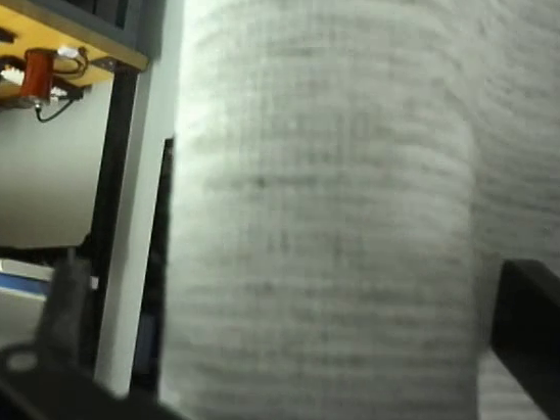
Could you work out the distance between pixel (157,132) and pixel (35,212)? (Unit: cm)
Approximately 62.1 cm
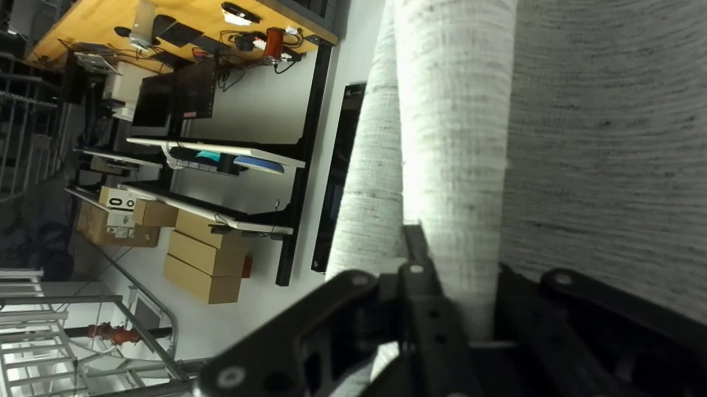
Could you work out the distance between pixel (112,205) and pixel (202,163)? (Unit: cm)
Approximately 113.6 cm
